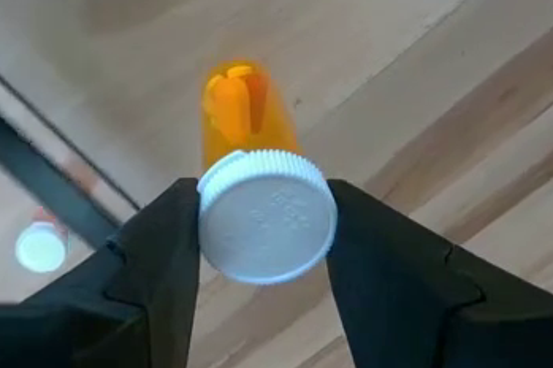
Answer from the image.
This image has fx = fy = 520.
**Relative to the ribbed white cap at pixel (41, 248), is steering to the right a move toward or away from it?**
away from

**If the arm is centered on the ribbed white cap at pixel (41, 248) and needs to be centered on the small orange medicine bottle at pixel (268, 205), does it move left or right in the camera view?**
right

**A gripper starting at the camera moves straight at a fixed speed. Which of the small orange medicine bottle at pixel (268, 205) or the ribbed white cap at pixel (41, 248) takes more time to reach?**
the ribbed white cap

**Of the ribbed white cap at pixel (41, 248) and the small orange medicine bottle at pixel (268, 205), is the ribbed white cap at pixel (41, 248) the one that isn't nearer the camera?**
yes

